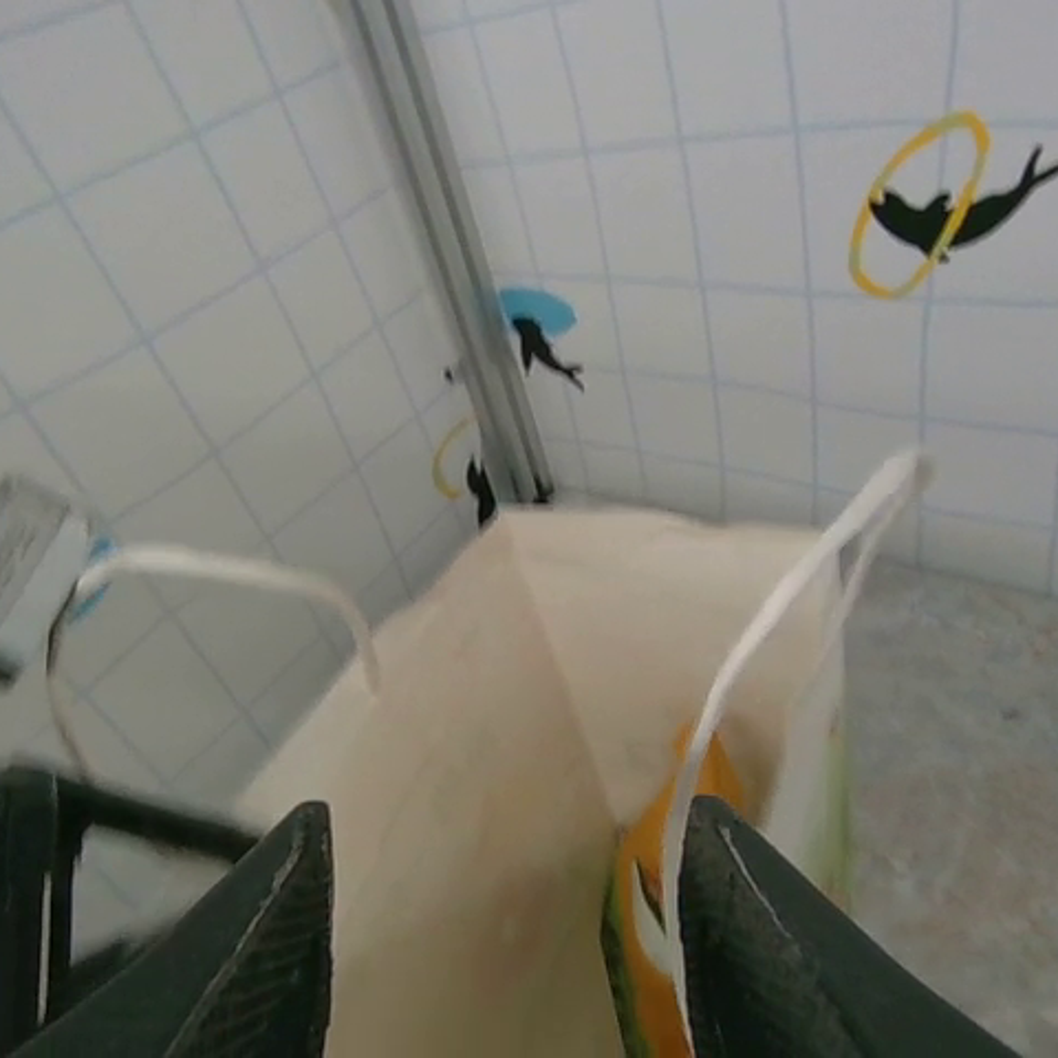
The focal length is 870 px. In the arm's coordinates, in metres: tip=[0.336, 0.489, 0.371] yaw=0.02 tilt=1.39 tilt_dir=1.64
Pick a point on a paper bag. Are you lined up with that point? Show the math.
Paper bag: pixel (543, 677)
Where the gripper would land, going straight down: below the image
Gap right in the image ~ -0.032 m
Gap up in the image ~ 0.181 m
Image right, in the arm's axes = (cos(yaw), sin(yaw)) = (cos(0.02), sin(0.02)) = (1.000, 0.020)
Image up, in the arm's axes = (-sin(yaw), cos(yaw)) = (-0.020, 1.000)
Move = gap right * image right + gap up * image up = -0.032 * (1.000, 0.020) + 0.181 * (-0.020, 1.000) = (-0.036, 0.180) m
Goal = tip + move = (0.336, 0.489) + (-0.036, 0.180) = (0.300, 0.669) m
Length of the move = sqrt((-0.036)**2 + 0.180**2) = 0.184 m
Lined up (within 0.02 m)? 0.184 >= 0.02, so no
